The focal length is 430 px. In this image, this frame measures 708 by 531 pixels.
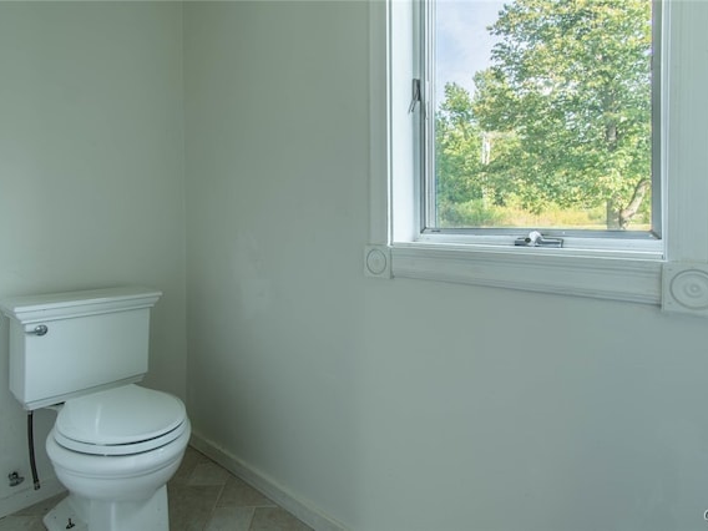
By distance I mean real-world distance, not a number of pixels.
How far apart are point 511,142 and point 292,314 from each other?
93 cm

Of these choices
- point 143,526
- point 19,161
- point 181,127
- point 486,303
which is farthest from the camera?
point 181,127

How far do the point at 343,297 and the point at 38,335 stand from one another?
1.05 meters

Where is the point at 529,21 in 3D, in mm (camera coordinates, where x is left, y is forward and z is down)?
(-457, 1112, -636)

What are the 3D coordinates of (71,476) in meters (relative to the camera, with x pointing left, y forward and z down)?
(0.80, 1.21, 0.60)

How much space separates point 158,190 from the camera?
1.99m

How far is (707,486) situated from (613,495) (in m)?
0.17

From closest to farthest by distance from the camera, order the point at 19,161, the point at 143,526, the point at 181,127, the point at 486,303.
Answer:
the point at 486,303, the point at 143,526, the point at 19,161, the point at 181,127

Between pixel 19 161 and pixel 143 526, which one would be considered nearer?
pixel 143 526

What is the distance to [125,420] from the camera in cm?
131

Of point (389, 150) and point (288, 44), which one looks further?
point (288, 44)

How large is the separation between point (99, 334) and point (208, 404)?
623 mm

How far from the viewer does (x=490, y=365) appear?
108 centimetres

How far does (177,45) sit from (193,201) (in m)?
0.74

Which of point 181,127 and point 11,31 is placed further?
point 181,127

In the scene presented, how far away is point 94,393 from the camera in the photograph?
1.56 metres

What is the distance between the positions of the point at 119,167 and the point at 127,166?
4 centimetres

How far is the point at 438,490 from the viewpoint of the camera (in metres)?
1.20

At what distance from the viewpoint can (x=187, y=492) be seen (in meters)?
1.72

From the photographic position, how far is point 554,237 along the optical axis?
1.08 m

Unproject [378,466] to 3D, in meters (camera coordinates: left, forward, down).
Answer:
(-0.08, 1.33, 0.63)

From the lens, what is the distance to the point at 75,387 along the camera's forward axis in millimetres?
1549

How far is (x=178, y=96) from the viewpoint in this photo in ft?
6.70
